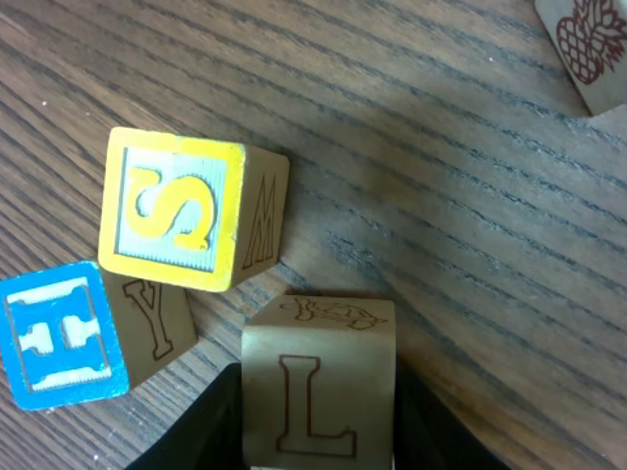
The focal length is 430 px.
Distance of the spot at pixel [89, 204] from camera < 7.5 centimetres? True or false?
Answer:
false
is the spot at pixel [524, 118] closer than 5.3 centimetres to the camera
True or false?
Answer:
false
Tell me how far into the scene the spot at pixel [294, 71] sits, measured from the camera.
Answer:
11.0 centimetres
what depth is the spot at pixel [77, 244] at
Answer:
12.7 centimetres
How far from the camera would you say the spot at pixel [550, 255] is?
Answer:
10.0 centimetres
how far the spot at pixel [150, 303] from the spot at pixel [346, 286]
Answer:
4.9 centimetres
